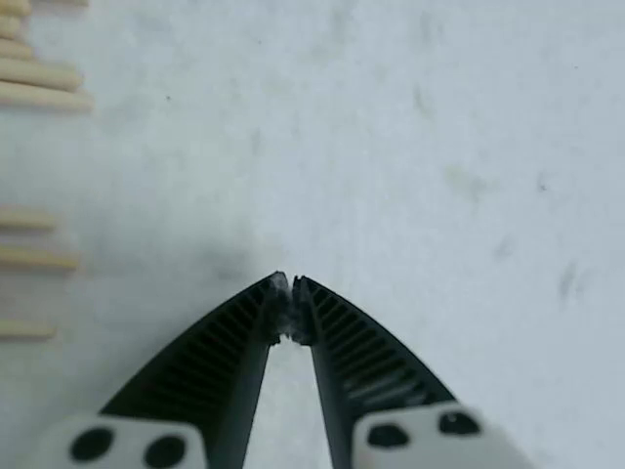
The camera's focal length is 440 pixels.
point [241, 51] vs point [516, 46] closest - Point [241, 51].
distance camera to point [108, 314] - 0.129 m.
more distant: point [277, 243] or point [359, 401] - Point [277, 243].
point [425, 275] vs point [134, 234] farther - Point [425, 275].
